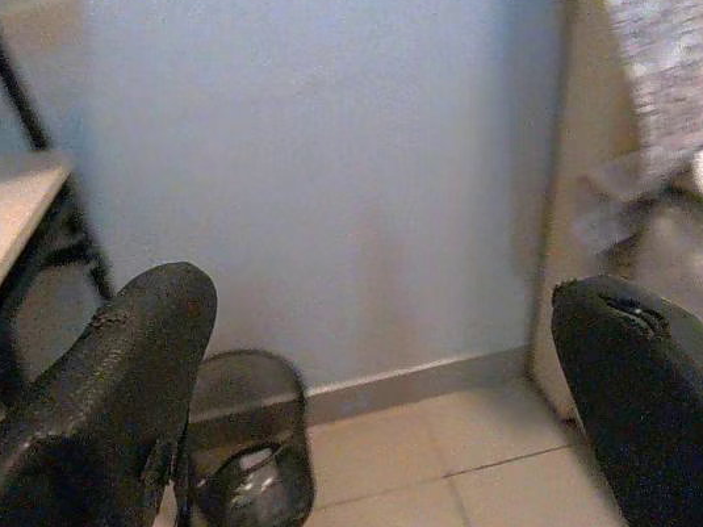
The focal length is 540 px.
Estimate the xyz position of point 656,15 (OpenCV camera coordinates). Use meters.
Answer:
(0.304, -0.248, 0.534)

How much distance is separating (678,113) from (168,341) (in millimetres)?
641

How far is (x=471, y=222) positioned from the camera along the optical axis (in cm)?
86.4

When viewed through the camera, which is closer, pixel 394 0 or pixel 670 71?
pixel 670 71

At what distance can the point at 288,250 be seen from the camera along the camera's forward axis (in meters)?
0.821

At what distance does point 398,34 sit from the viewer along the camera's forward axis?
0.679 meters

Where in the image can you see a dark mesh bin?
[251, 467]

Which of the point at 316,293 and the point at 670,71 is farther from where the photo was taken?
the point at 316,293

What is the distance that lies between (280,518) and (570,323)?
899 millimetres

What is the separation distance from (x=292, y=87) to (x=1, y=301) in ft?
1.355

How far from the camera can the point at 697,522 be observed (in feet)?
0.217

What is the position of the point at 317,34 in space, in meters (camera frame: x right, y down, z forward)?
(-0.042, -0.283, 0.656)

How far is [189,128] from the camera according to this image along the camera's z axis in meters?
0.687

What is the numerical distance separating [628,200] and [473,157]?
0.243 m

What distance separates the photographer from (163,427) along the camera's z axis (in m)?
0.075

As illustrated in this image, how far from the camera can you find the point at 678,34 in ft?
1.787

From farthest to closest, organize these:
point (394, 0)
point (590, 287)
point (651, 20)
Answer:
1. point (394, 0)
2. point (651, 20)
3. point (590, 287)

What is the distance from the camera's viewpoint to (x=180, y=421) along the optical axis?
0.270 ft
